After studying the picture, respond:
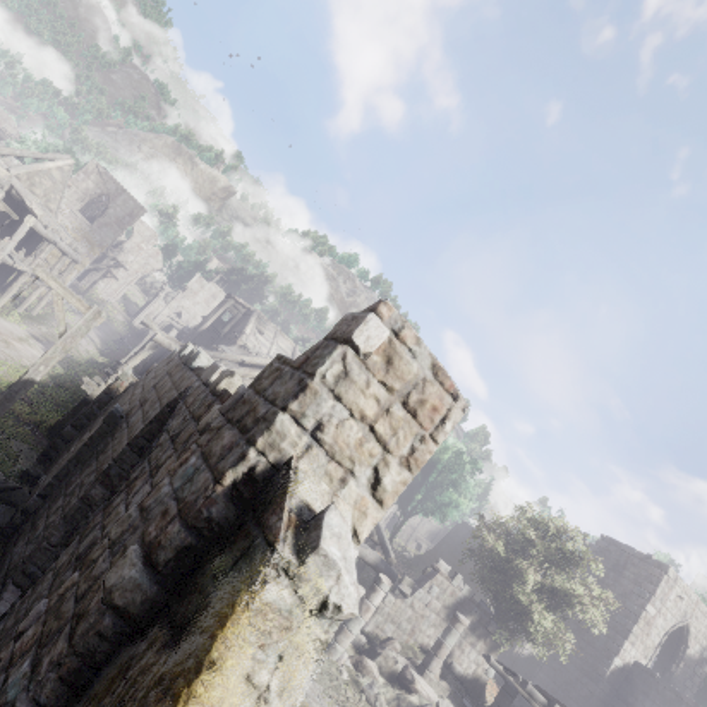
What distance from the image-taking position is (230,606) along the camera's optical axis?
3.36m

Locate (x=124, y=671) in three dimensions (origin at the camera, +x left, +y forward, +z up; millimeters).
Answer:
(1467, 3734, -2009)

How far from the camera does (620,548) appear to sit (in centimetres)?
3114

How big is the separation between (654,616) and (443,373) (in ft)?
98.9

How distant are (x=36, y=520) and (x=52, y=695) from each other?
811 cm

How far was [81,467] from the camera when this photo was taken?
11.5m

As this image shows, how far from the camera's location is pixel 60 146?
2007 inches

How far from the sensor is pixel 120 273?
230 feet

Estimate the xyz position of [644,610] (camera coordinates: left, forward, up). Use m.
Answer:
(-14.10, 28.16, -12.25)

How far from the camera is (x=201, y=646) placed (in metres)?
3.28

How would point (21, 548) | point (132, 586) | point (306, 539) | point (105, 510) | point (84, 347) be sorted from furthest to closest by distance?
point (84, 347)
point (21, 548)
point (105, 510)
point (132, 586)
point (306, 539)

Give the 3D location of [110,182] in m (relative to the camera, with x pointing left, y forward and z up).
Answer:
(21.23, 46.55, 15.07)

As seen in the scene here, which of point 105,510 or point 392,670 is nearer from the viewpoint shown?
point 105,510

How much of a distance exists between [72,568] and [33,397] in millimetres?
16843

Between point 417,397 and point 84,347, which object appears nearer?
point 417,397

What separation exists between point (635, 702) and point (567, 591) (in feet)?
27.9

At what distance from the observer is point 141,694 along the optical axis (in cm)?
339

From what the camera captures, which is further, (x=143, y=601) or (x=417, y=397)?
(x=417, y=397)

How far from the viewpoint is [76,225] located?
4591 cm

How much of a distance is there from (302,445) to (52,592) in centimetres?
425

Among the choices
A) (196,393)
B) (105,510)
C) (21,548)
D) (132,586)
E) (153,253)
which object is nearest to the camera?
(132,586)

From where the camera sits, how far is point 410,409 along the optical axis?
4748 millimetres

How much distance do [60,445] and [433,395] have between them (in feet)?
50.3
